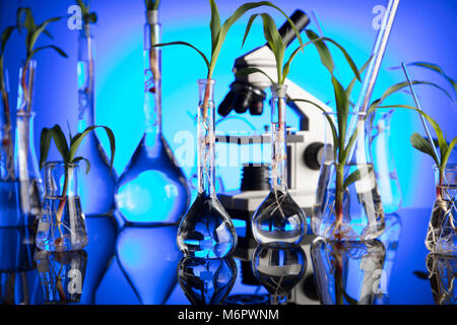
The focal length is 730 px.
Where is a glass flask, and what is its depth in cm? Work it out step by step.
Pixel: (152, 153)
Edges: (152, 11), (152, 222)
Apparent size = 222 - 11 = 211 px
True size ≈ 29.0 cm
Distance from the camera = focal length * true size / apparent size = 730 * 29.0 / 211 = 100.3 cm
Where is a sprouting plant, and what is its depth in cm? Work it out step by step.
Pixel: (68, 155)
Edges: (56, 243), (87, 127)
Apparent size = sqrt((87 - 56)^2 + (243 - 127)^2) = 120 px
True size ≈ 14.5 cm
Distance from the camera = focal length * true size / apparent size = 730 * 14.5 / 120 = 88.2 cm
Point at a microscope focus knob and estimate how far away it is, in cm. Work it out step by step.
Pixel: (314, 155)
Edges: (311, 169), (317, 142)
Apparent size = sqrt((317 - 311)^2 + (169 - 142)^2) = 28 px
True size ≈ 4.1 cm
Distance from the camera = focal length * true size / apparent size = 730 * 4.1 / 28 = 106.9 cm
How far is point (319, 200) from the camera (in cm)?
92.4
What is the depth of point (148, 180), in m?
0.985
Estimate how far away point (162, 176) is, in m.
0.990
